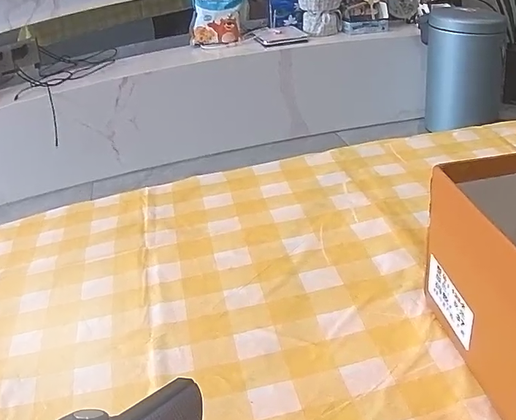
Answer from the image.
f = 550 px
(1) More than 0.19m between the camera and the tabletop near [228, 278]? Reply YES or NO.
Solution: YES
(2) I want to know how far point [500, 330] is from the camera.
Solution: About 0.262m
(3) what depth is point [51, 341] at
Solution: About 0.387m
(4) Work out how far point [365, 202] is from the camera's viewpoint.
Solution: About 0.505m
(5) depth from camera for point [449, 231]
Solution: About 0.312m
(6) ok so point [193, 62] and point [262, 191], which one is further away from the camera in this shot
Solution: Point [193, 62]
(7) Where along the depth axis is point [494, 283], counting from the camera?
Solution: About 0.265m
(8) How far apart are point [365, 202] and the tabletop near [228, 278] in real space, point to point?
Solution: About 0.159m
